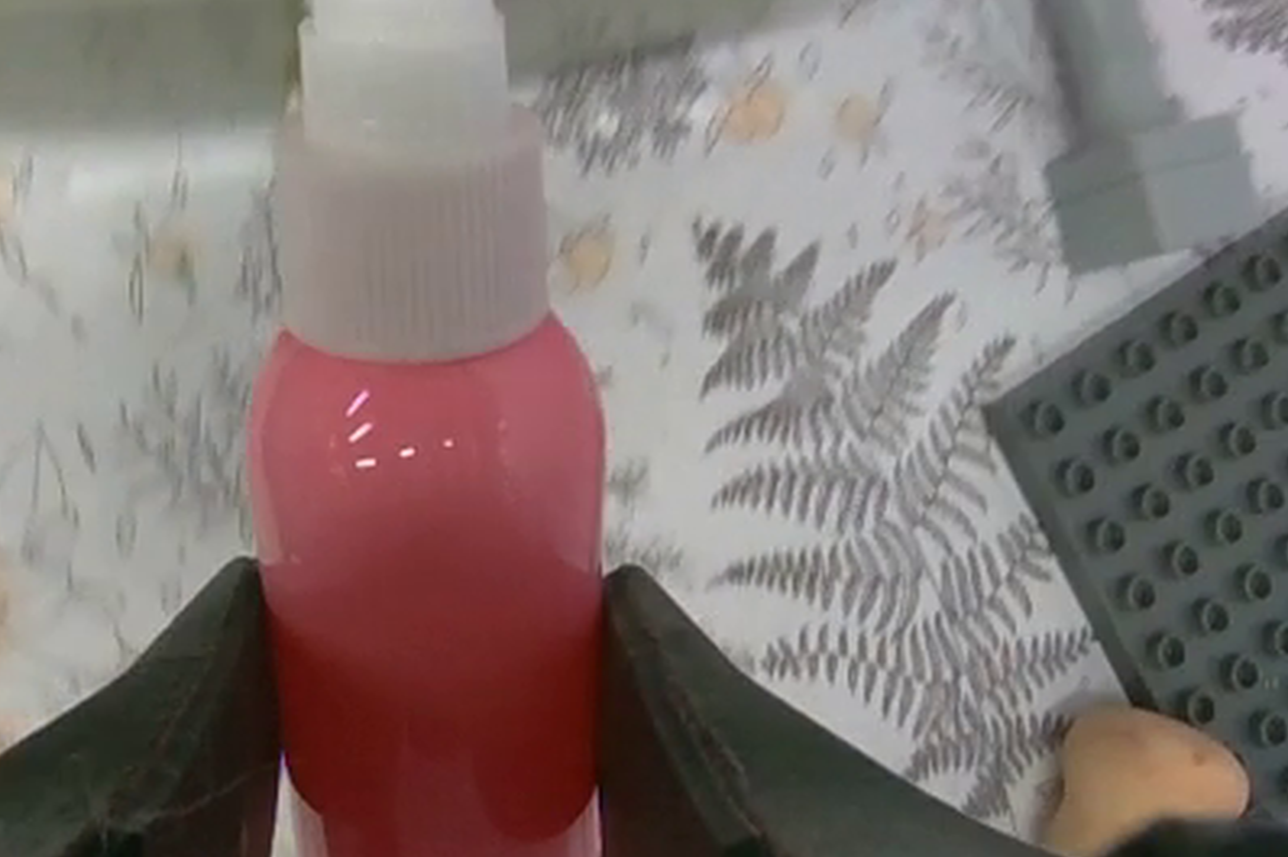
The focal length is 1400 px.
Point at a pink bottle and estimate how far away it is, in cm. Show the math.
Location: (428, 422)
Edges: (250, 472), (600, 472)
Apparent span = 600 − 250 = 350 px
True span ≈ 3.0 cm
Distance from the camera = focal length × true span / apparent span = 1400 × 3.0 / 350 = 12.0 cm
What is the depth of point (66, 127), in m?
0.28
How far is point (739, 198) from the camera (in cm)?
32.9
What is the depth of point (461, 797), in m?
0.12
